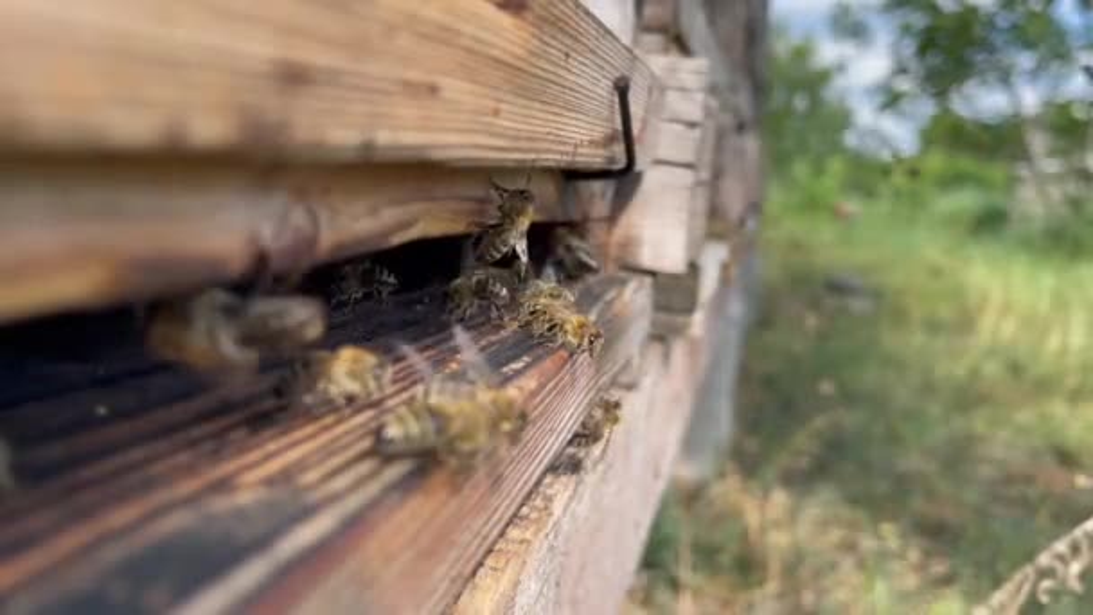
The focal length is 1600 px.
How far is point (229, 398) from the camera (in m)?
0.135
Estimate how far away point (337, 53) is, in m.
0.115
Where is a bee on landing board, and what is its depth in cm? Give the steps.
Pixel: (232, 329)
Opposite edges: (146, 337), (326, 320)
Size in pixels = sqrt((326 - 146)**2 + (337 - 320)**2) = 181 px
Physical size ~ 1.4 cm
Distance = focal length * physical size / size in pixels = 1600 * 1.4 / 181 = 12.4 cm
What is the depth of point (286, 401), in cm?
13.8
